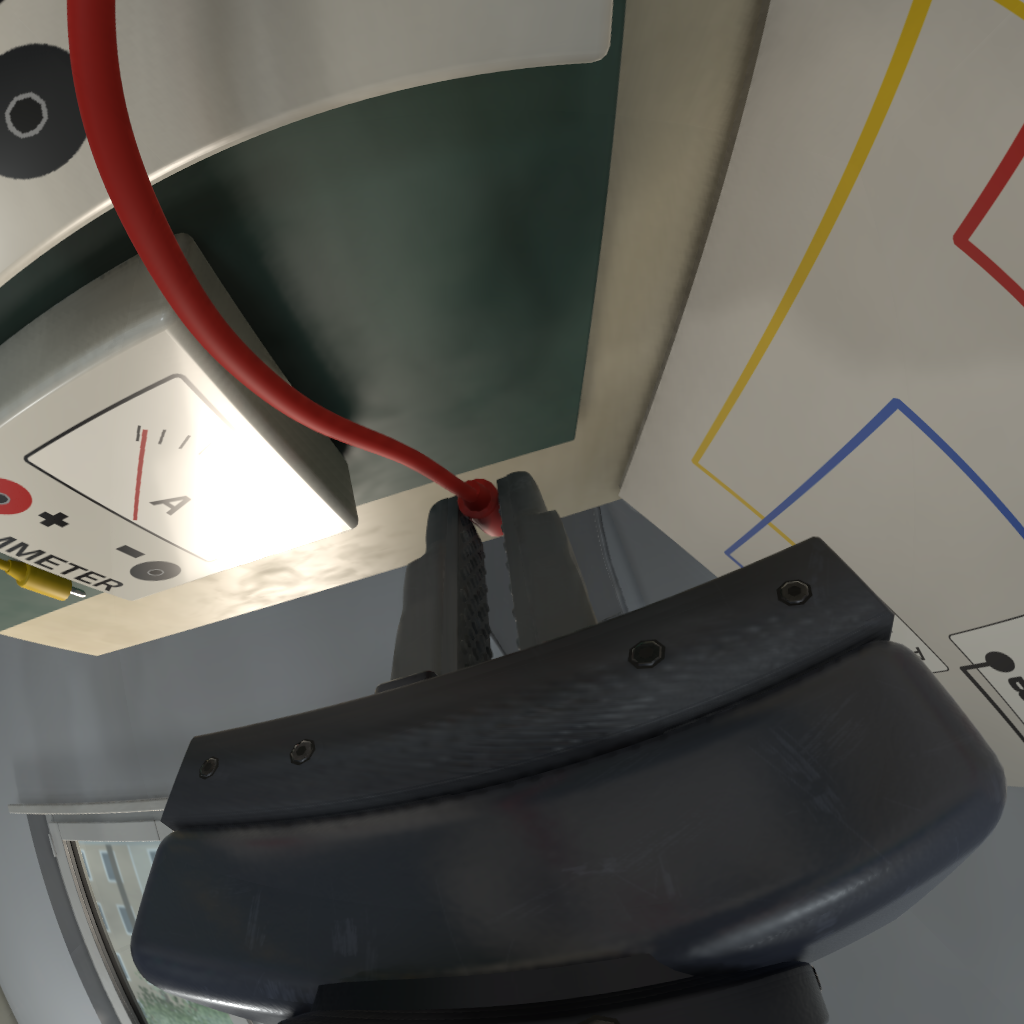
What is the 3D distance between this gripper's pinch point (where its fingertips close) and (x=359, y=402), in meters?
0.051

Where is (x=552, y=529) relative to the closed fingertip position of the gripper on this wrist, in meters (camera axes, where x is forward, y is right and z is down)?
(-0.041, 0.016, 0.004)

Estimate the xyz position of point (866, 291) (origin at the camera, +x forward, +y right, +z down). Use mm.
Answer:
(95, 86, -53)

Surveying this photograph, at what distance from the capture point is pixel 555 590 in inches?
3.80

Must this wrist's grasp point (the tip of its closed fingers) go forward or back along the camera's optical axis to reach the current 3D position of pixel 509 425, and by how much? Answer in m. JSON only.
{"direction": "forward", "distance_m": 0.026}

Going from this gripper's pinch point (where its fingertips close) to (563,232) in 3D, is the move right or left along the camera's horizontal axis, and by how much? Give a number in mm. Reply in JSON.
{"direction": "right", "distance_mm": 19}

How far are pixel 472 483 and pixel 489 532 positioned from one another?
0.094ft

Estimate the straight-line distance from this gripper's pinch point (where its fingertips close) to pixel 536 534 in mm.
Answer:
43

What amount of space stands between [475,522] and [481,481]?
0.012m

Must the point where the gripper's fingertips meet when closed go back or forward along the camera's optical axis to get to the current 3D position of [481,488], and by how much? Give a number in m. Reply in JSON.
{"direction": "back", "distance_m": 0.019}

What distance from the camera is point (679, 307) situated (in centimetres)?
15.7

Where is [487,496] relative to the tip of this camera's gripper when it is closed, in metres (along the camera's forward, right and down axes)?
(-0.016, 0.000, -0.005)

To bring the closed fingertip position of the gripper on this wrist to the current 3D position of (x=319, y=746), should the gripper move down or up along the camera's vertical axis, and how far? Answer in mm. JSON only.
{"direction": "down", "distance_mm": 33}

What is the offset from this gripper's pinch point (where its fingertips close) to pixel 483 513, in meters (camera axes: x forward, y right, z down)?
(-0.014, -0.001, 0.000)

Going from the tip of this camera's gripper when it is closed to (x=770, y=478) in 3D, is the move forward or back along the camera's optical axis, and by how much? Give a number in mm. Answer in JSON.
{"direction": "forward", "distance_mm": 24}

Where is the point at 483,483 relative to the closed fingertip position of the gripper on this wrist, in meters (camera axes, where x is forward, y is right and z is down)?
(-0.012, -0.001, -0.008)

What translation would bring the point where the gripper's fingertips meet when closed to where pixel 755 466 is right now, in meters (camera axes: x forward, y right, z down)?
(0.027, 0.101, -0.018)

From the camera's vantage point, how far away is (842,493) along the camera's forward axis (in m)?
0.153

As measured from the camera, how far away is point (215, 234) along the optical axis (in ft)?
0.250
